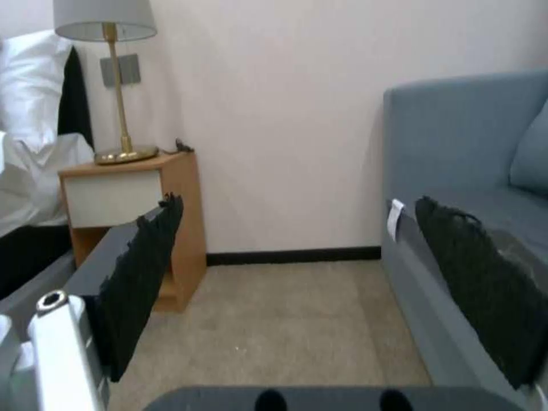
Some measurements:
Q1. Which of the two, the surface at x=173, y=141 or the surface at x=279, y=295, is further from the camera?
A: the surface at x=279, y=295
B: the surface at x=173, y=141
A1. B

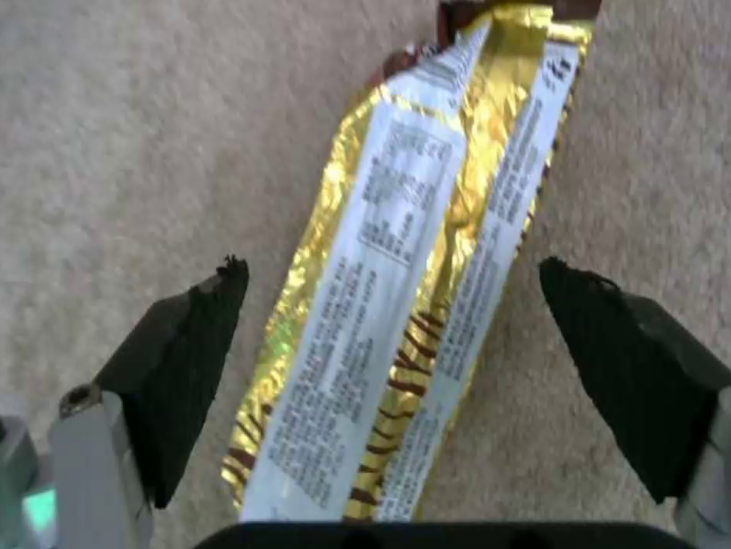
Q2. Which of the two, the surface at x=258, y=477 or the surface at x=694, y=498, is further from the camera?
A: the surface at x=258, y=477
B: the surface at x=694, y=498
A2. A

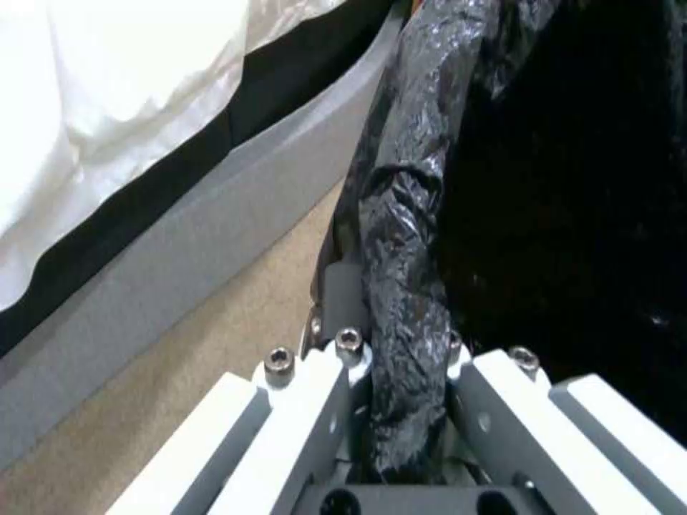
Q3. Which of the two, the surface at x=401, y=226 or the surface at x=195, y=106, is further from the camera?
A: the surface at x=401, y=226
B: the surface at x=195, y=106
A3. B

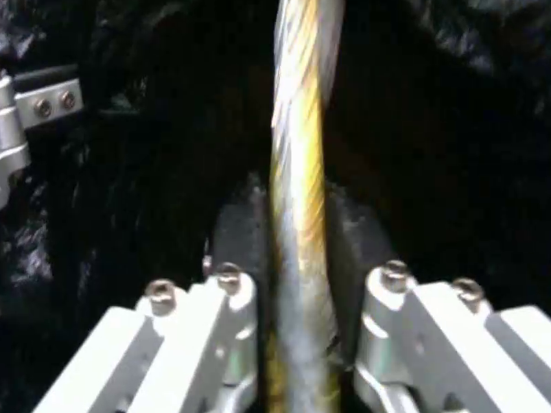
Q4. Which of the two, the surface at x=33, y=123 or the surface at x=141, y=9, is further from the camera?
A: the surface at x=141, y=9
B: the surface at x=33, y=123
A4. A

